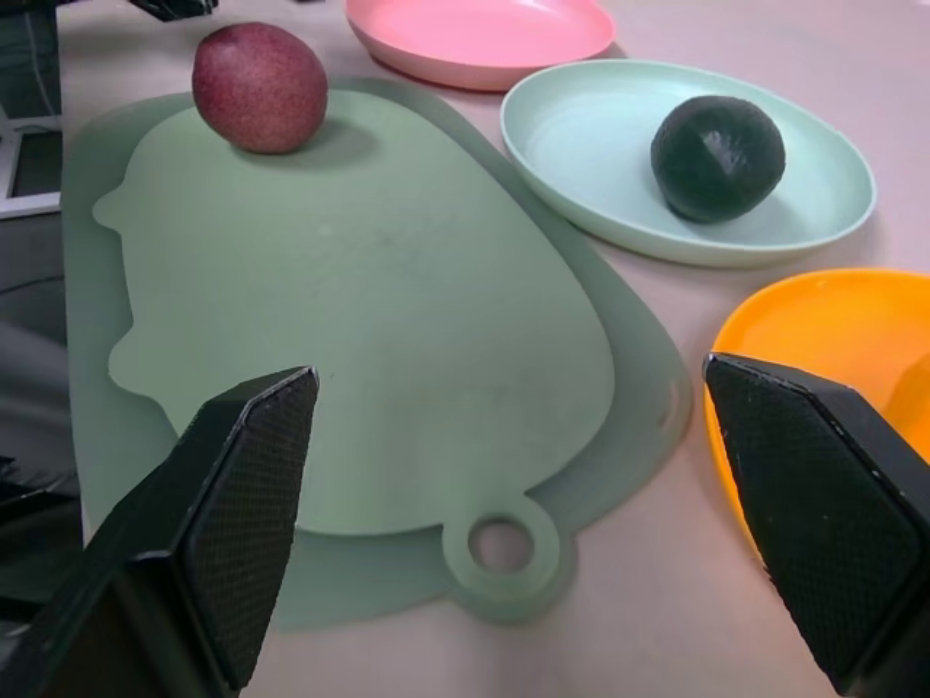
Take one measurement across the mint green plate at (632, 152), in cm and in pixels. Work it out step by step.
True span ≈ 18.0 cm
Endpoints: (502, 122), (873, 209)
Span in pixels = sqrt((873 - 502)^2 + (209 - 122)^2) = 381 px
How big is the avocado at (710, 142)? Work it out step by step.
True span ≈ 5.7 cm
Endpoints: (689, 99), (746, 212)
Span in pixels = sqrt((746 - 689)^2 + (212 - 99)^2) = 127 px
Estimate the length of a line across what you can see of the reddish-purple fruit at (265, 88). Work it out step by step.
True span ≈ 6.1 cm
Endpoints: (192, 88), (327, 88)
Span in pixels = 327 - 192 = 135 px
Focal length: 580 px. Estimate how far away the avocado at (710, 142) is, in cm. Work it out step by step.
Depth = focal length * true span / span in pixels = 580 * 5.7 / 127 = 26.0 cm
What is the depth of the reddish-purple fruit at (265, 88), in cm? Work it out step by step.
Depth = focal length * true span / span in pixels = 580 * 6.1 / 135 = 26.2 cm
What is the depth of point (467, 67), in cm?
33.6
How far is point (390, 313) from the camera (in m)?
0.226
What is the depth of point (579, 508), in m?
0.173
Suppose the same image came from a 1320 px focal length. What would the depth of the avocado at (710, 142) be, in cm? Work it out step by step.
Depth = focal length * true span / span in pixels = 1320 * 5.7 / 127 = 59.2 cm
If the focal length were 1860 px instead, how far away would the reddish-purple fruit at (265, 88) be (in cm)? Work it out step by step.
Depth = focal length * true span / span in pixels = 1860 * 6.1 / 135 = 84.0 cm
